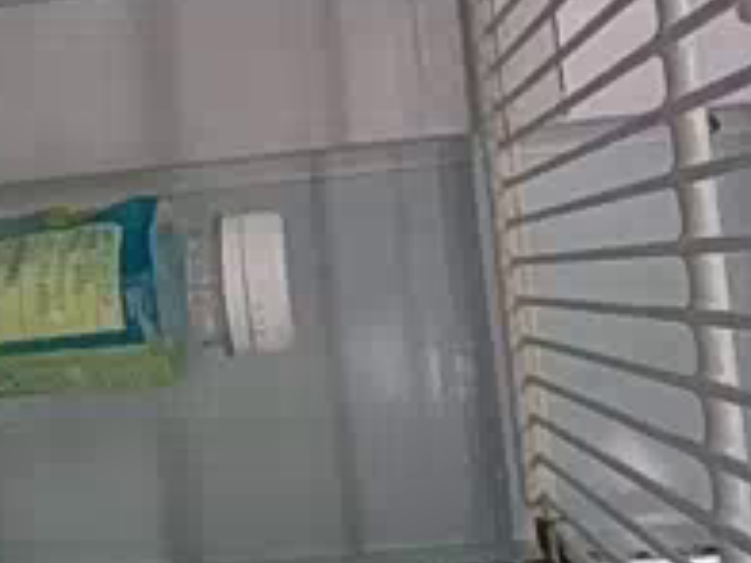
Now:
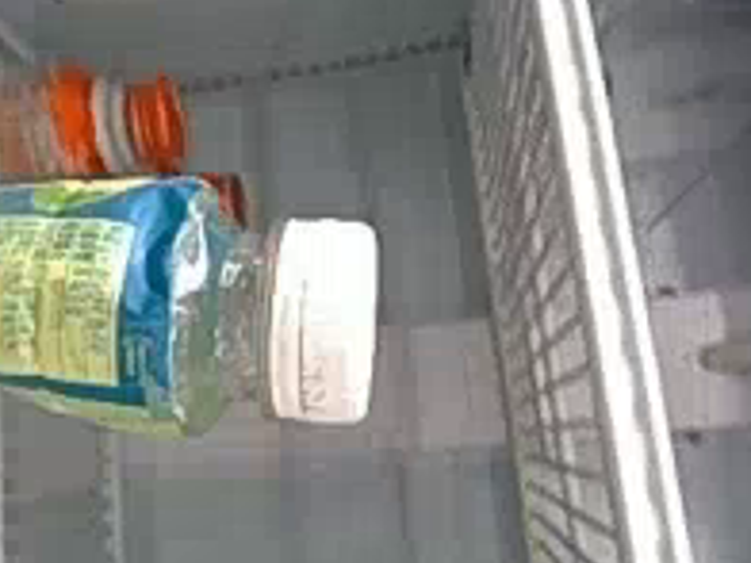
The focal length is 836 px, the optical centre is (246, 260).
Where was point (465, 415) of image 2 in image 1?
[413, 85]
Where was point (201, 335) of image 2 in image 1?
moved
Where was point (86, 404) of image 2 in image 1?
moved
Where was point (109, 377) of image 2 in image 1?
moved
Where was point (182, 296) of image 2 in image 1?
moved
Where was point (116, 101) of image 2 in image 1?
out of view
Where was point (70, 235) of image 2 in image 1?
moved
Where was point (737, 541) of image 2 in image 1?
out of view
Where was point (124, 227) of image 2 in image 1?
moved
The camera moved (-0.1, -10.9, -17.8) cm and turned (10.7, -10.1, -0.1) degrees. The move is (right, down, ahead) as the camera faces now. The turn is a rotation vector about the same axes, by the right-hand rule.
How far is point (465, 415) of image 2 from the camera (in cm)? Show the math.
In image 1: (413, 85)
Lens distortion: small
Corrected for the turn = (413, 85) rotated by (-10.7, 10.1, 0.1) degrees = (569, 240)
Parallax in y = 240 - 415 = -175 px
Pixels from centre = 240 - 260 = -20 px
Depth = (focal length * move down - pixels from centre * move ahead) / parallax = (836 * (-10.9) - (-20) * (-17.8)) / (-175) = (-9112.4 - 356) / (-175) = -9468.4 / (-175) = 54.1 cm
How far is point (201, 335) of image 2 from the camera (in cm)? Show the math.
In image 1: it moved, so can't triangulate
Depth: about 15.4 cm
